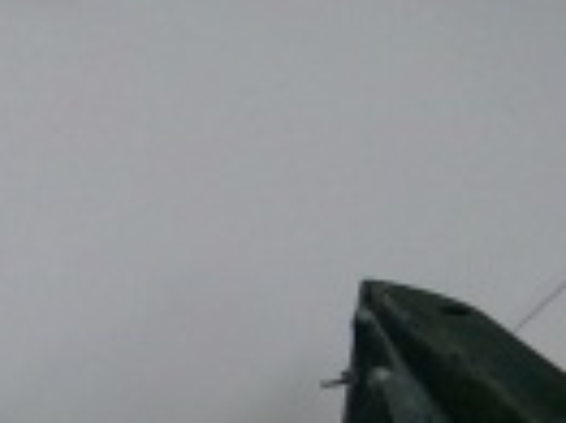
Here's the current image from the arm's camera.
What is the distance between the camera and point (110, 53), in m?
0.189 metres.

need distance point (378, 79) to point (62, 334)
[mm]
~99 millimetres

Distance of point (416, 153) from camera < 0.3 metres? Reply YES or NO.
YES

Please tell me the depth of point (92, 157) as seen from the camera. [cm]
16.2 centimetres from the camera.

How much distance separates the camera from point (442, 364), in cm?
Point (442, 364) sits about 8.7 centimetres away.

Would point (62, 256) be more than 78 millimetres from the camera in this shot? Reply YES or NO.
YES

